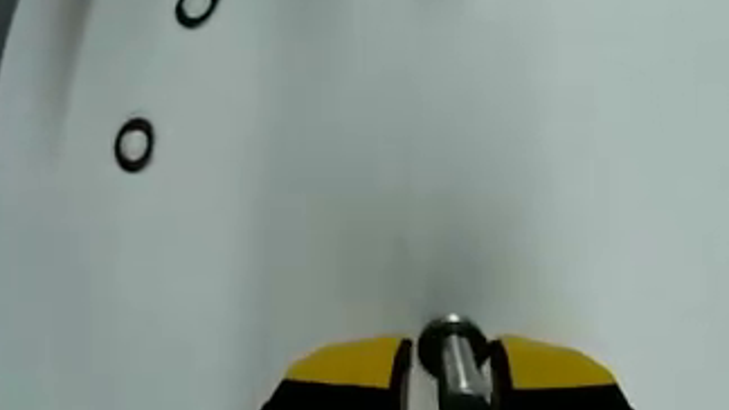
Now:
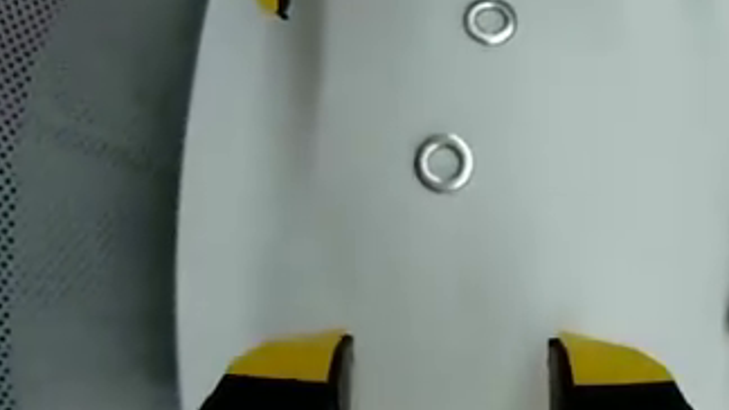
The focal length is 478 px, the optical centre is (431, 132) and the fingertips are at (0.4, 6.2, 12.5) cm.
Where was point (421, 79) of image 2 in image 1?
[140, 67]
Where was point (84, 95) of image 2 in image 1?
out of view
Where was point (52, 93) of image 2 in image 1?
out of view
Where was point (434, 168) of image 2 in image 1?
[129, 149]
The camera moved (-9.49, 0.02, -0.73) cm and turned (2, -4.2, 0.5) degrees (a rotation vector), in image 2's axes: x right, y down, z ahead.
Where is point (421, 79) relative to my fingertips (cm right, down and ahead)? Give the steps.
In image 1: (140, 67)
Lens distortion: too large to triangulate
Depth by eye: about 16.8 cm
Right of the camera = (x - centre x) * depth / focal length = (421 - 431) * 16.8 / 478 = -0.4 cm
Down from the camera = (y - centre y) * depth / focal length = (79 - 132) * 16.8 / 478 = -1.9 cm
From the fingertips = (right, down, depth) - fingertips = (-0.4, -1.9, 16.8) - (0.4, 6.2, 12.5) = (-0.8, -8.1, 4.3) cm
Between the fingers? no
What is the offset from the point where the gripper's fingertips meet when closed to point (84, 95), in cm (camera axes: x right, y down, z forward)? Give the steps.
In image 1: out of view, so can't triangulate
Depth by eye: about 16.7 cm
Right of the camera: about -15.1 cm
Down from the camera: about -1.6 cm
From the fingertips = (right, down, depth) - fingertips = (-15.1, -1.6, 16.7) - (0.4, 6.2, 12.5) = (-15.5, -7.8, 4.2) cm
Between the fingers? no
